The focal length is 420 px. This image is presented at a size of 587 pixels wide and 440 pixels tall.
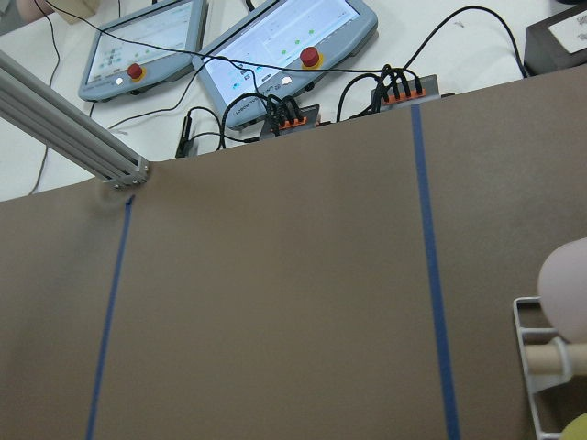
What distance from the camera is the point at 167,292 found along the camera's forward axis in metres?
0.516

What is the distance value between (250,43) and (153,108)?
0.238 m

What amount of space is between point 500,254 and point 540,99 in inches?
6.71

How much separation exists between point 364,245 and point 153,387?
11.07 inches

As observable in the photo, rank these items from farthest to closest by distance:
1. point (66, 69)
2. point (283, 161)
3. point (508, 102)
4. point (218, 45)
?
1. point (66, 69)
2. point (218, 45)
3. point (283, 161)
4. point (508, 102)

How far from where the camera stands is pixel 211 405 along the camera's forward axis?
0.436 meters

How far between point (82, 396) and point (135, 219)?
0.229 meters

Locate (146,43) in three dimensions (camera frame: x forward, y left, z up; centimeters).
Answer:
(89.0, 31.2, 36.8)

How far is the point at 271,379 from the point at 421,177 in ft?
0.847

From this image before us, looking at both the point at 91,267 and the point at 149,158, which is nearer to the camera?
the point at 91,267

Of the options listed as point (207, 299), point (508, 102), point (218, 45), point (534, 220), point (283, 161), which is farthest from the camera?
point (218, 45)

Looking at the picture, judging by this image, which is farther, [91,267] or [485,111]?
[91,267]

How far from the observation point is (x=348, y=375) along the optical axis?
395 millimetres

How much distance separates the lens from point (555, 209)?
1.252 feet

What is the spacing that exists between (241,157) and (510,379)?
1.266ft

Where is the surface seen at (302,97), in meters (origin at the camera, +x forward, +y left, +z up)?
(0.691, -0.012, 0.197)

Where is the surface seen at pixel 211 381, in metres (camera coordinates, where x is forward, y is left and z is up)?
(0.447, 0.088, -0.172)

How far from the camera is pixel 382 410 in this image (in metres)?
0.372

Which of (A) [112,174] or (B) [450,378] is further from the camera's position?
(A) [112,174]

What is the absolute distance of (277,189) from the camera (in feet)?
1.680

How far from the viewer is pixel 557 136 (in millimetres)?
407

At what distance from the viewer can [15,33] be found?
1.243 m

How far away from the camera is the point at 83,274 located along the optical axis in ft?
1.916
